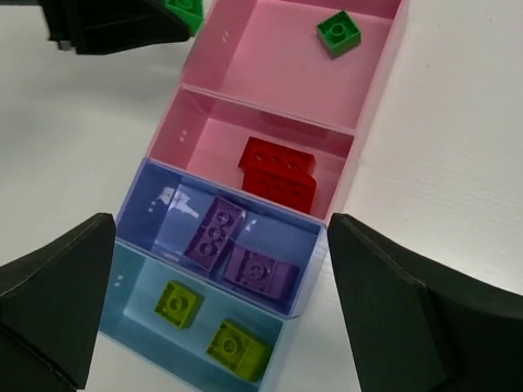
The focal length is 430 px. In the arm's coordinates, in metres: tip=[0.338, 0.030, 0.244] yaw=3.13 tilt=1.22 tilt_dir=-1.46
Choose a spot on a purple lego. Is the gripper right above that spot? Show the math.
Purple lego: pixel (212, 239)
Spot straight below the gripper: (299, 271)
Offset right in the image: about -0.085 m
Offset up in the image: about 0.035 m
Image right, in the arm's axes = (cos(yaw), sin(yaw)) = (cos(3.13), sin(3.13)) = (-1.000, 0.012)
Image up, in the arm's axes = (-sin(yaw), cos(yaw)) = (-0.012, -1.000)
Move = offset right * image right + offset up * image up = -0.085 * (-1.000, 0.012) + 0.035 * (-0.012, -1.000) = (0.085, -0.036) m
New position = tip + move = (0.338, 0.030) + (0.085, -0.036) = (0.423, -0.006) m
Length of the move = sqrt(0.085^2 + (-0.036)^2) = 0.092 m
Lined up (within 0.02 m)? 0.092 >= 0.02, so no
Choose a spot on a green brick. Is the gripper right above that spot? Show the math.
Green brick: pixel (178, 305)
Spot straight below the gripper: (299, 271)
Offset right in the image: about -0.118 m
Offset up in the image: about -0.022 m
Image right, in the arm's axes = (cos(yaw), sin(yaw)) = (cos(3.13), sin(3.13)) = (-1.000, 0.012)
Image up, in the arm's axes = (-sin(yaw), cos(yaw)) = (-0.012, -1.000)
Move = offset right * image right + offset up * image up = -0.118 * (-1.000, 0.012) + (-0.022) * (-0.012, -1.000) = (0.118, 0.021) m
New position = tip + move = (0.338, 0.030) + (0.118, 0.021) = (0.456, 0.051) m
Length of the move = sqrt(0.118^2 + 0.021^2) = 0.120 m
Lined up (within 0.02 m)? 0.120 >= 0.02, so no
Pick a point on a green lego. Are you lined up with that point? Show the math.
Green lego: pixel (236, 349)
Spot straight below the gripper: (299, 271)
Offset right in the image: about -0.063 m
Offset up in the image: about -0.058 m
Image right, in the arm's axes = (cos(yaw), sin(yaw)) = (cos(3.13), sin(3.13)) = (-1.000, 0.012)
Image up, in the arm's axes = (-sin(yaw), cos(yaw)) = (-0.012, -1.000)
Move = offset right * image right + offset up * image up = -0.063 * (-1.000, 0.012) + (-0.058) * (-0.012, -1.000) = (0.064, 0.057) m
New position = tip + move = (0.338, 0.030) + (0.064, 0.057) = (0.402, 0.087) m
Length of the move = sqrt(0.064^2 + 0.057^2) = 0.086 m
Lined up (within 0.02 m)? 0.086 >= 0.02, so no
